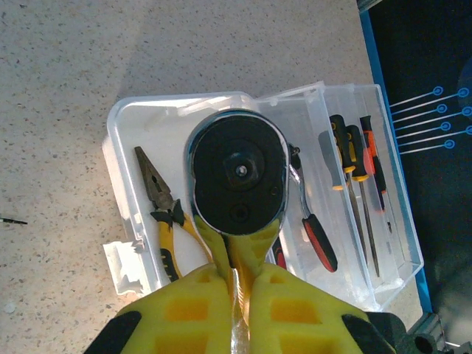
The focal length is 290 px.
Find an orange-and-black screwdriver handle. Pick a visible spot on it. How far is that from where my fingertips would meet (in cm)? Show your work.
Where the fingertips would meet: pixel (239, 282), depth ~ 9.3 cm
Orange-and-black screwdriver handle: pixel (379, 177), depth ~ 33.3 cm
Ahead = object depth - fingertip depth = 33.3 - 9.3 = 24.0 cm
Right of the fingertips ~ 16.6 cm
Down from the fingertips ~ -3.3 cm
Total distance = sqrt(ahead**2 + right**2 + down**2) = sqrt(24.0**2 + 16.6**2 + (-3.3)**2) = 29.4 cm
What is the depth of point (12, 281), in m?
0.223
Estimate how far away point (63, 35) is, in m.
0.268
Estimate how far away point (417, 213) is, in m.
0.635
